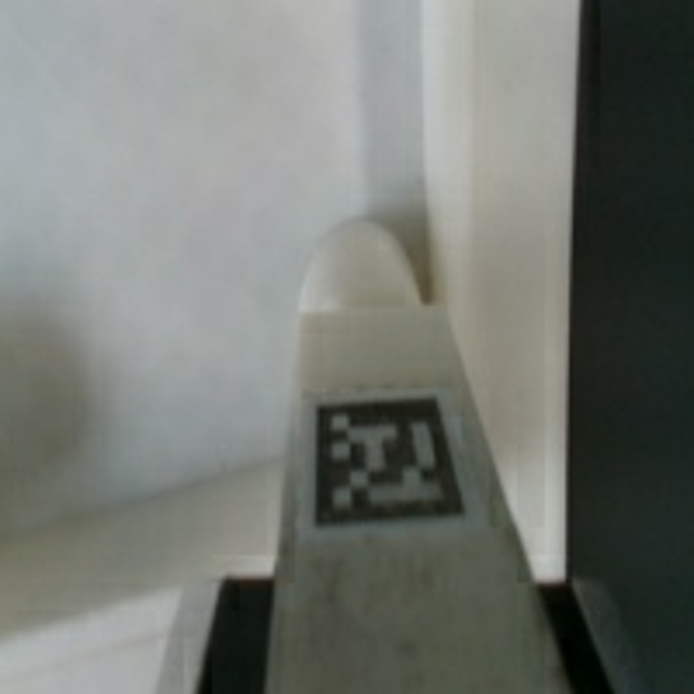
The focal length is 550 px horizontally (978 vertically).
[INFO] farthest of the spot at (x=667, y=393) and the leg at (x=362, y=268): The spot at (x=667, y=393).
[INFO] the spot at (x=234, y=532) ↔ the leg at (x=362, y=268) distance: 2.0 in.
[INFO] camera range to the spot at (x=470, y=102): 4.4 in.
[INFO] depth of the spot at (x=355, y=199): 5.5 in.
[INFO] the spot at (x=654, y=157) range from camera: 5.7 in.
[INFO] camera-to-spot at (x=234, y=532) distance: 5.5 in.
